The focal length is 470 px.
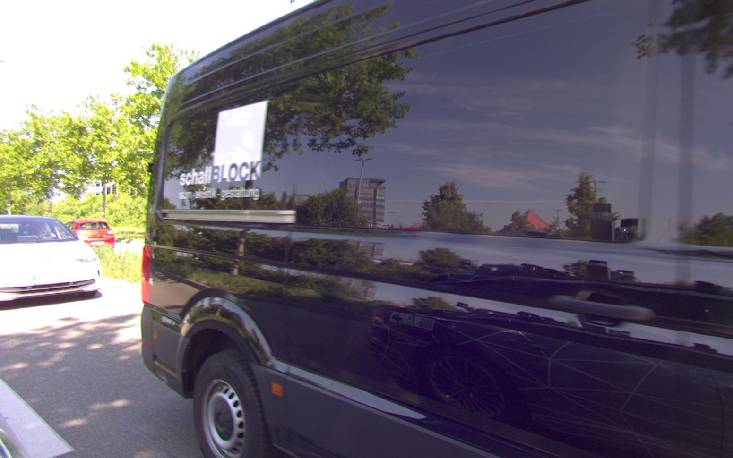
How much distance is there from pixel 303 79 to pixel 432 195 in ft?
3.13

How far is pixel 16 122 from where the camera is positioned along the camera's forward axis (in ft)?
154

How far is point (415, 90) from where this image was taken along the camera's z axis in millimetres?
1766

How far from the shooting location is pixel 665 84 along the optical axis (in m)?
1.23

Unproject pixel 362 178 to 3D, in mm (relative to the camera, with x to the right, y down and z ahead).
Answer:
(-14, -204, 1946)

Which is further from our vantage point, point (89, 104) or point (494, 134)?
point (89, 104)

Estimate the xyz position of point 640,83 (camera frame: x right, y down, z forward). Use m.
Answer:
(0.85, -0.44, 1.43)

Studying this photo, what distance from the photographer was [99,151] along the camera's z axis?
3571 centimetres

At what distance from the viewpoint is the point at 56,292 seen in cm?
861

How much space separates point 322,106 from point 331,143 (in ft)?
0.72

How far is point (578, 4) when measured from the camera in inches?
57.3

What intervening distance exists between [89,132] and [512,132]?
4112 cm

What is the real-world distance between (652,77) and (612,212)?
0.37 m

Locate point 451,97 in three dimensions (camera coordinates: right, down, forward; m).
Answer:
(0.31, -0.46, 1.67)

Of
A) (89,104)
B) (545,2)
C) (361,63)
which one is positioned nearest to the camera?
(545,2)

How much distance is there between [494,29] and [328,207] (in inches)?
38.2

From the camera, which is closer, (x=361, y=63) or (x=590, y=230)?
(x=590, y=230)

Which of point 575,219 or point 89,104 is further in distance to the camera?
point 89,104

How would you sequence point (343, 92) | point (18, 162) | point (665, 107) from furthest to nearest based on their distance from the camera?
point (18, 162)
point (343, 92)
point (665, 107)

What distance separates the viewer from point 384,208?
1.85 m

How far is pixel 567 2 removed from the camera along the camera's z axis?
147 cm

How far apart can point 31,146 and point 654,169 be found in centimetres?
5755

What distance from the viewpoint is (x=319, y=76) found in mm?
2044
